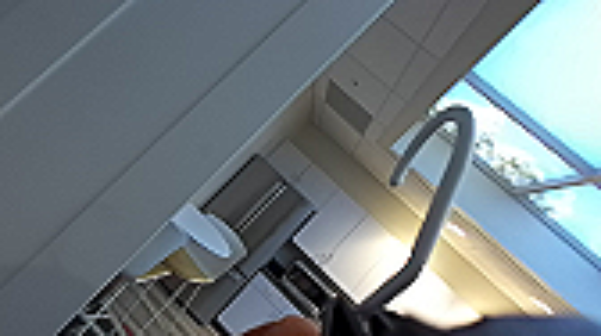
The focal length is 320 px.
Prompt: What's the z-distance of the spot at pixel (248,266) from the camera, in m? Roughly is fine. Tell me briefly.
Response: About 3.7 m from the camera.

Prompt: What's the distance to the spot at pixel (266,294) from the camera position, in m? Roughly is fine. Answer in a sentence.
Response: It's about 4.0 m away.

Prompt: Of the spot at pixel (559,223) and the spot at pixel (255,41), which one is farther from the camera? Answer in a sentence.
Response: The spot at pixel (559,223) is further.

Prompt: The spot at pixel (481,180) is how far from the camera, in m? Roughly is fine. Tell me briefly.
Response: Maybe 3.6 m.

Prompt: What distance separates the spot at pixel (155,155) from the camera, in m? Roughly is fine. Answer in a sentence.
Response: Its depth is about 0.5 m.

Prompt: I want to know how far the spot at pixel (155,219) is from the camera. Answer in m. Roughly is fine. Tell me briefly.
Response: Looks like 0.5 m.

